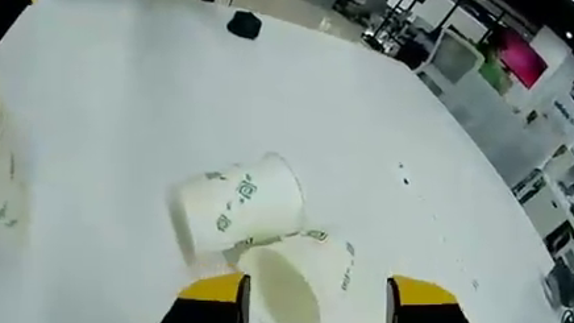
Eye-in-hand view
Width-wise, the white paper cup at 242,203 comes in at 5.0 cm.
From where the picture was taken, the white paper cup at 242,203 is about 17.6 cm away.
